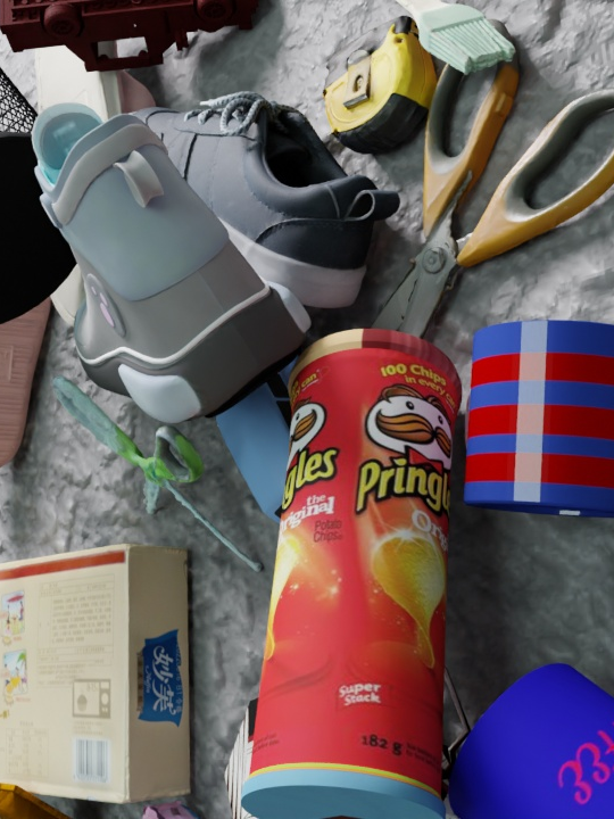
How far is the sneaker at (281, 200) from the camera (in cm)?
61.8
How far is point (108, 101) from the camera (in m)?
0.74
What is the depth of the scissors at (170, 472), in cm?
62.8
